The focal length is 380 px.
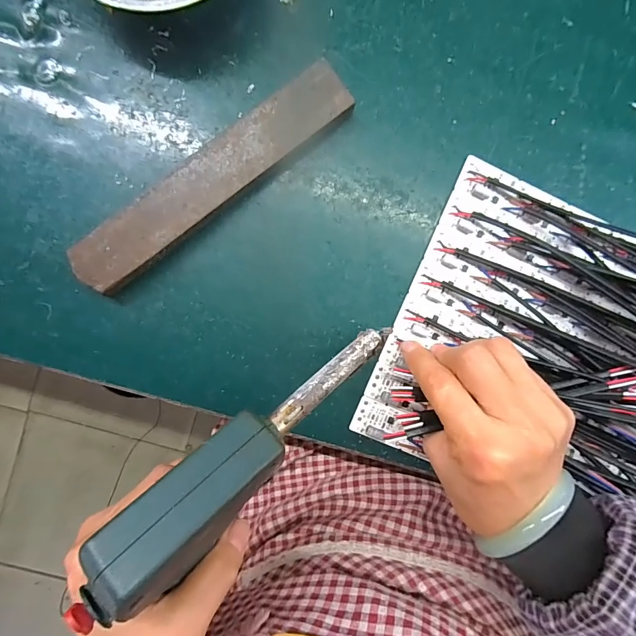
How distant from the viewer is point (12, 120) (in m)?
0.240

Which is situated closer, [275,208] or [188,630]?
[188,630]

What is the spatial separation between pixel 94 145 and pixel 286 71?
133mm

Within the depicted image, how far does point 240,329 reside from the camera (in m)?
0.256

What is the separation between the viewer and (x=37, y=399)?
947 mm

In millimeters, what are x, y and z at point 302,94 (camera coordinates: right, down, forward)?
(-9, -138, 235)

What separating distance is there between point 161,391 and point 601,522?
0.920 feet

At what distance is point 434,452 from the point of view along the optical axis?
22.8 cm

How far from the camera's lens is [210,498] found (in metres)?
0.148

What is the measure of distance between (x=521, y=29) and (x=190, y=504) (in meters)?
0.345

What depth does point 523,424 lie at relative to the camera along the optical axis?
186 mm

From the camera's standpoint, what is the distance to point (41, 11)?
23.8 centimetres

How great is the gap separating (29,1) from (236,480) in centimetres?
31.2

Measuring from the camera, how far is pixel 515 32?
25.8cm

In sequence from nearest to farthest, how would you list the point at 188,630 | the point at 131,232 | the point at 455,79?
the point at 188,630 < the point at 131,232 < the point at 455,79

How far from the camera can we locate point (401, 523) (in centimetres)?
30.6

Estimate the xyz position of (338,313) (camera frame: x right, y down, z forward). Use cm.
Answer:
(1.4, -0.3, 26.0)

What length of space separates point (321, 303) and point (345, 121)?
0.400ft

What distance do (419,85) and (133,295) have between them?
23.6 centimetres

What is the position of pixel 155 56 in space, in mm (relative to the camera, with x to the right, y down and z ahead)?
(-104, -167, 242)

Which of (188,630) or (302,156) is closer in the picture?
(188,630)

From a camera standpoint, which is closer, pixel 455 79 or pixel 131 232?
pixel 131 232

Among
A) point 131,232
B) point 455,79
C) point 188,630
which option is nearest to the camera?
point 188,630
